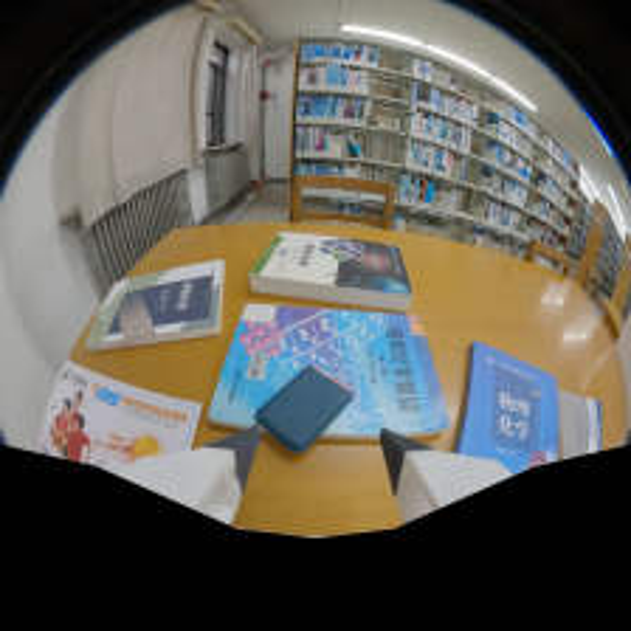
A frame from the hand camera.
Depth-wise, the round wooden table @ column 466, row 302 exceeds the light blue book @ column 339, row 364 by 5.2 in.
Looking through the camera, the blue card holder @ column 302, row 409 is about 9.1 in away.
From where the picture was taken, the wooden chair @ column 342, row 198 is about 89.8 in away.
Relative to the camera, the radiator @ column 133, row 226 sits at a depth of 46.2 in.
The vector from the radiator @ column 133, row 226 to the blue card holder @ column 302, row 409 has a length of 64.4 in.
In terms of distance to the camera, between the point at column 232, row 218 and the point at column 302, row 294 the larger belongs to the point at column 232, row 218.
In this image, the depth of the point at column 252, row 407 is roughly 9.4 in.
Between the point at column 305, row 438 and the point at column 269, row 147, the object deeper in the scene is the point at column 269, row 147.
